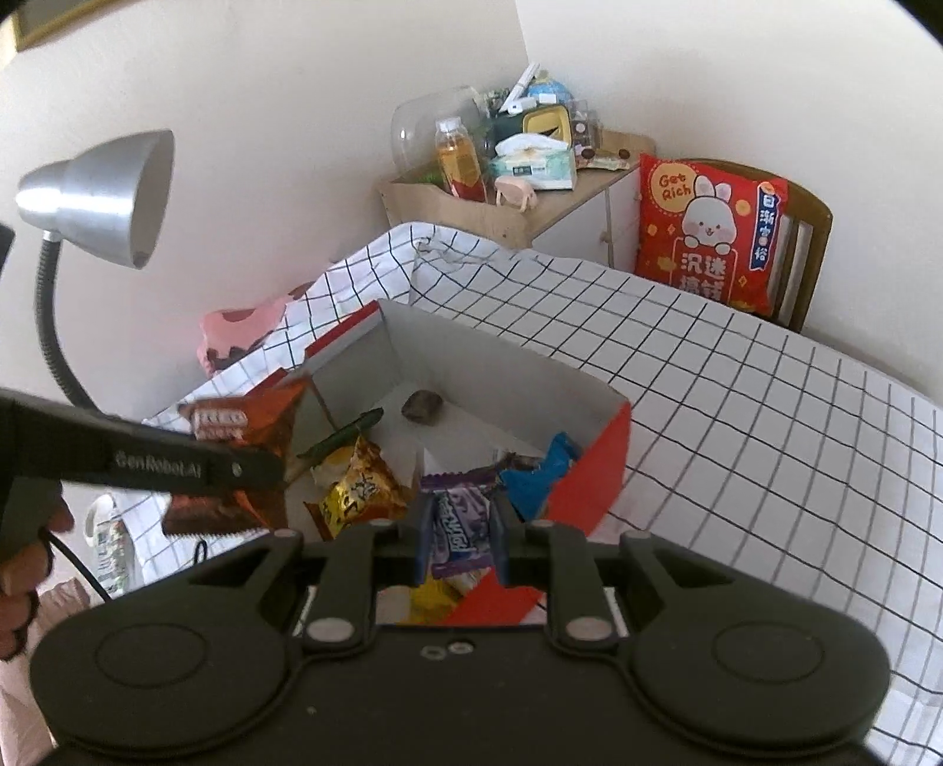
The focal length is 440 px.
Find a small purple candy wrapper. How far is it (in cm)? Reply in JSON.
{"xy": [460, 514], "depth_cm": 13.1}
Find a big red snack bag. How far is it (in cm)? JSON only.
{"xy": [708, 227], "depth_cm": 80.9}
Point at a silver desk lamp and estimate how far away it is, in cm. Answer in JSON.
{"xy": [129, 187], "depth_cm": 24.7}
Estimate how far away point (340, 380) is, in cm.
43.1
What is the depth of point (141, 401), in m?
0.607
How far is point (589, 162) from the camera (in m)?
0.849
